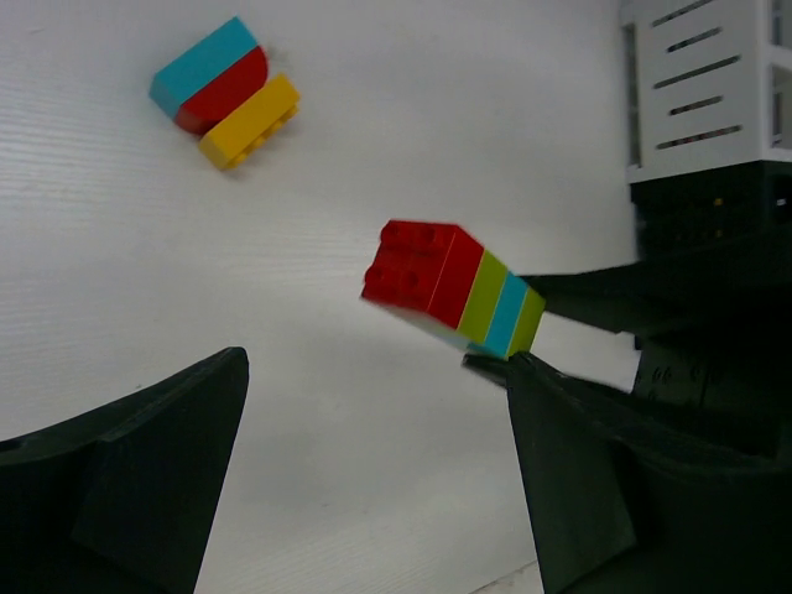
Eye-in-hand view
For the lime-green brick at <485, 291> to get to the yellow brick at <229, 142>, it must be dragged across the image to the left.
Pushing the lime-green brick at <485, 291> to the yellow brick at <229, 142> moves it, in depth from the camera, farther
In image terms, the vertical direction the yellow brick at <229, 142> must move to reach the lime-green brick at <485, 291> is down.
